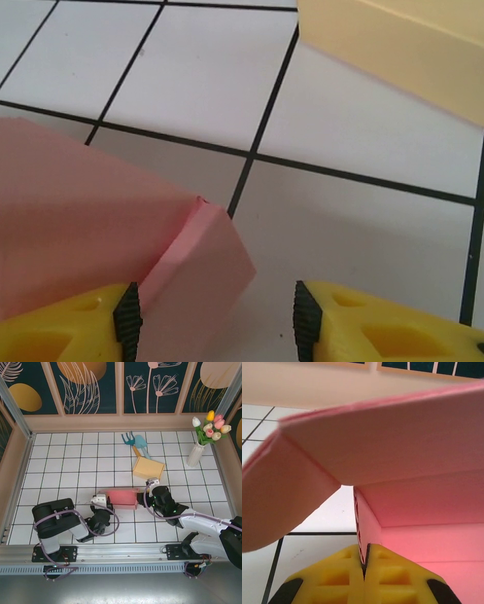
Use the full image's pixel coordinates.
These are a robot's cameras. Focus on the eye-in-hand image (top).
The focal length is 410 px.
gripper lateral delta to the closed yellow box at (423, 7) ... Right 8.6 cm.
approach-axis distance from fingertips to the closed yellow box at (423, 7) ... 10.7 cm.
